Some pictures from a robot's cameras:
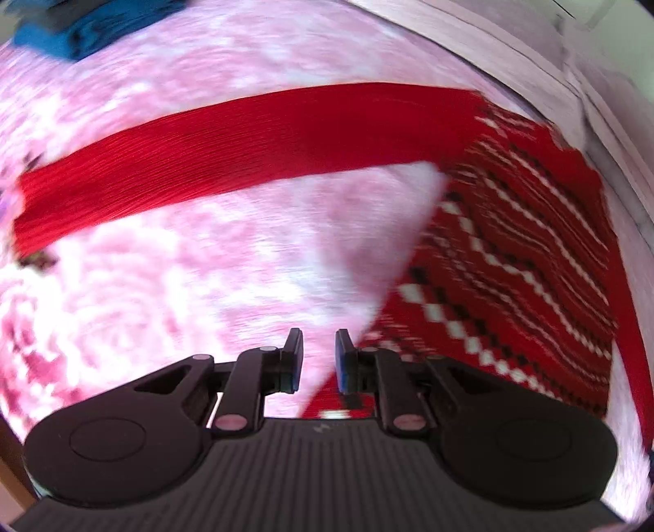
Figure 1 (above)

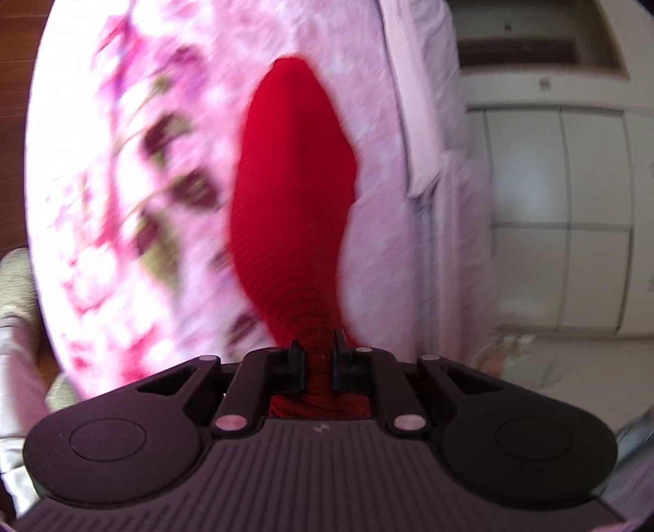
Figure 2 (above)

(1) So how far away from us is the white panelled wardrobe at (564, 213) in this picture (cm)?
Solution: around 173.9 centimetres
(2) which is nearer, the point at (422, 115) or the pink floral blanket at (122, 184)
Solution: the pink floral blanket at (122, 184)
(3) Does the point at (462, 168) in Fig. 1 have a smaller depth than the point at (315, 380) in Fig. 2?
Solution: no
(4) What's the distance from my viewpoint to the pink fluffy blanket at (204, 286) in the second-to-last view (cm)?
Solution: around 20.5 centimetres
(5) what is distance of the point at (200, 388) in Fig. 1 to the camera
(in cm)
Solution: around 7.8 centimetres
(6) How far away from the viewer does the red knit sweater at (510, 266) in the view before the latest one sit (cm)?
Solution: around 27.1 centimetres
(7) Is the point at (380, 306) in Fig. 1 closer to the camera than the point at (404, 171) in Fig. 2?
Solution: yes
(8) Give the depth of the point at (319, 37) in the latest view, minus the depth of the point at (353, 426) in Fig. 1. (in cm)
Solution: 35.1 centimetres
